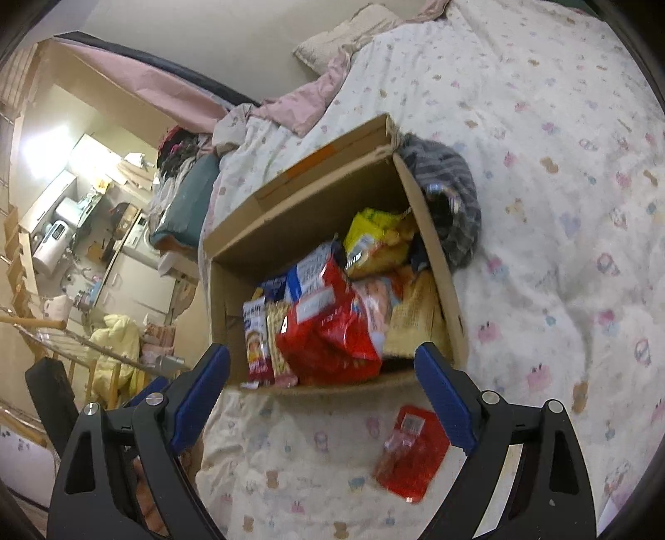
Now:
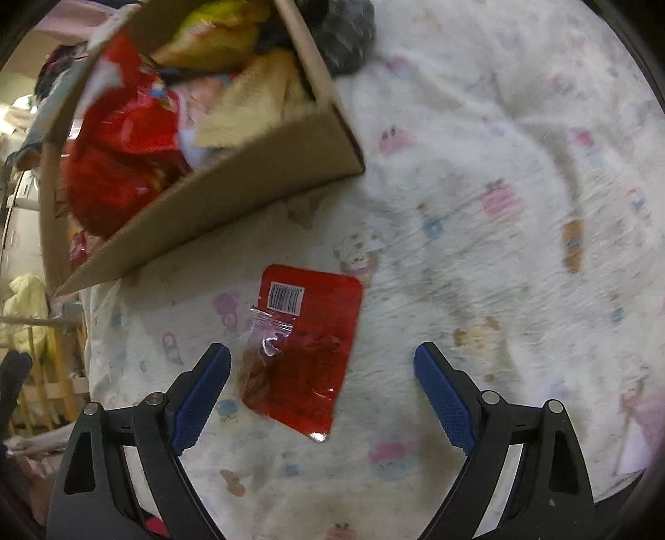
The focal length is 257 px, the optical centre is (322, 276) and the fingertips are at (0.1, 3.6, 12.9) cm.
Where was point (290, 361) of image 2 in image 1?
[409, 459]
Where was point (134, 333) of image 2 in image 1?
[283, 425]
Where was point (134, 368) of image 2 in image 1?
[277, 447]
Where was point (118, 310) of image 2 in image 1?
[270, 405]
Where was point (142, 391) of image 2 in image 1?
[280, 464]
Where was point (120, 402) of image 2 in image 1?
[244, 467]
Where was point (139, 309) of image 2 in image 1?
[294, 411]
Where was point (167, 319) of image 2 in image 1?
[322, 423]
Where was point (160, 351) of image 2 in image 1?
[310, 442]
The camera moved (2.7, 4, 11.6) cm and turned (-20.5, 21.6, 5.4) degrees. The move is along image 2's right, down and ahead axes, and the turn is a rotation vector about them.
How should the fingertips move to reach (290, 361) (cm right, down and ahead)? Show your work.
Match in image 1: (409, 459)
Lens distortion: too large to triangulate
Depth by eye ≈ 13.6 cm
Right of the camera ≈ -1.8 cm
Down from the camera ≈ 4.7 cm
Offset = (right, down, depth) - fingertips = (-1.8, 4.7, 13.6) - (0.1, 3.6, 12.9) = (-1.9, 1.1, 0.7) cm
Would the fingertips close on that exact spot? maybe
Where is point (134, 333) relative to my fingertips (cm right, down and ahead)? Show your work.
Match in image 1: (283, 425)
Lens distortion: too large to triangulate
Depth by eye ≈ 19.3 cm
Right of the camera ≈ -17.9 cm
Down from the camera ≈ 5.4 cm
Offset = (right, down, depth) - fingertips = (-17.9, 5.4, 19.3) - (0.1, 3.6, 12.9) = (-18.0, 1.8, 6.4) cm
Would the fingertips close on that exact spot? no
